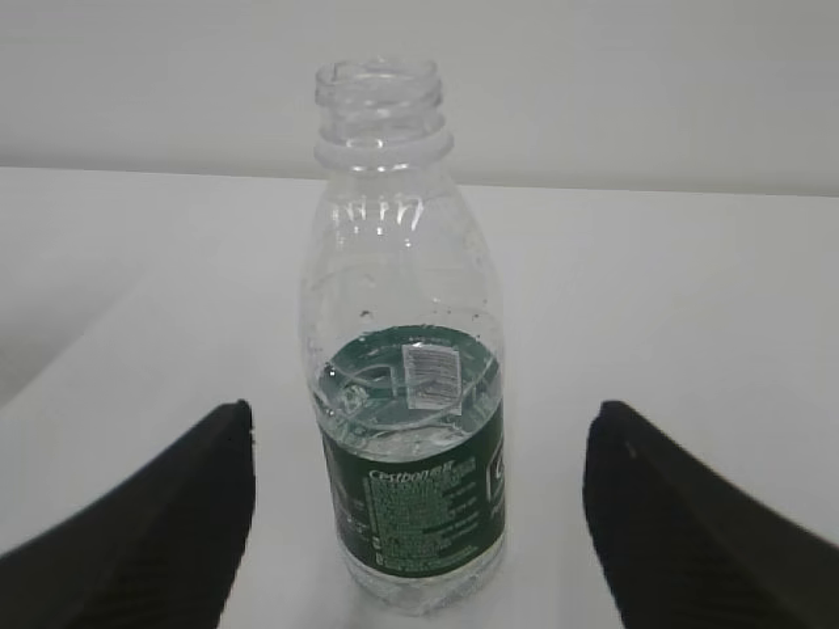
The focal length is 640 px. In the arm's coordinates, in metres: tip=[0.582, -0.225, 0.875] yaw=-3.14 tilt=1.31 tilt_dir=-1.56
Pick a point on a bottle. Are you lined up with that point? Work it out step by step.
Bottle: pixel (409, 380)
Going straight down, the gripper lands: below the image
Error right in the image: about -0.002 m
Error up in the image: about 0.045 m
Image right, in the arm's axes = (cos(yaw), sin(yaw)) = (cos(-3.14), sin(-3.14)) = (-1.000, -0.002)
Image up, in the arm's axes = (-sin(yaw), cos(yaw)) = (0.002, -1.000)
Move = error right * image right + error up * image up = -0.002 * (-1.000, -0.002) + 0.045 * (0.002, -1.000) = (0.002, -0.045) m
Goal = tip + move = (0.582, -0.225) + (0.002, -0.045) = (0.584, -0.270) m
Length of the move = sqrt(0.002^2 + (-0.045)^2) = 0.045 m
Lined up (within 0.02 m)? 0.045 >= 0.02, so no
